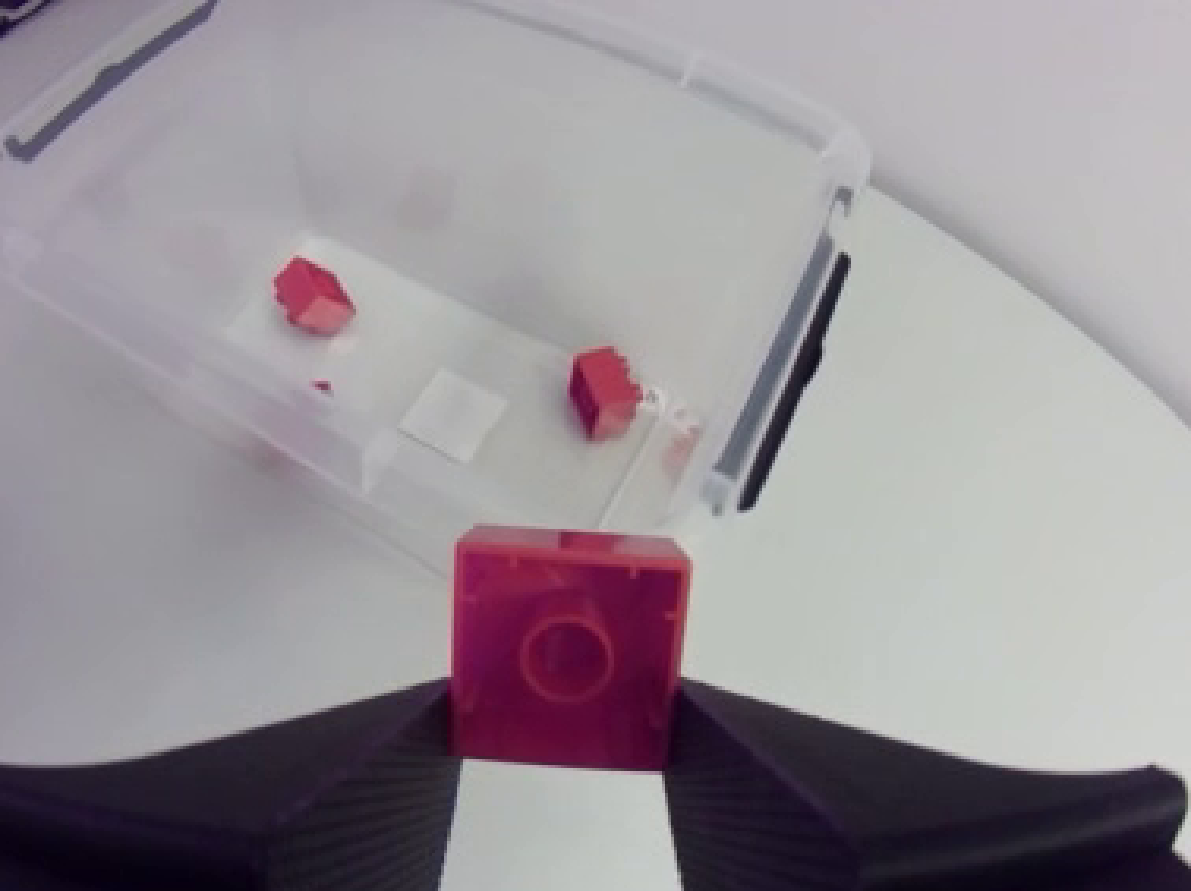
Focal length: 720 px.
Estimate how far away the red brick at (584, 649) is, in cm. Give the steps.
Physical size ≈ 3.0 cm
Endpoints: (452, 641), (678, 656)
Size in pixels = sqrt((678 - 452)^2 + (656 - 641)^2) = 226 px
Depth = focal length * physical size / size in pixels = 720 * 3.0 / 226 = 9.6 cm
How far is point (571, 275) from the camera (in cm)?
31.8
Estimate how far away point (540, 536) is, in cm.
9.7
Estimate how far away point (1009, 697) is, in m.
0.321
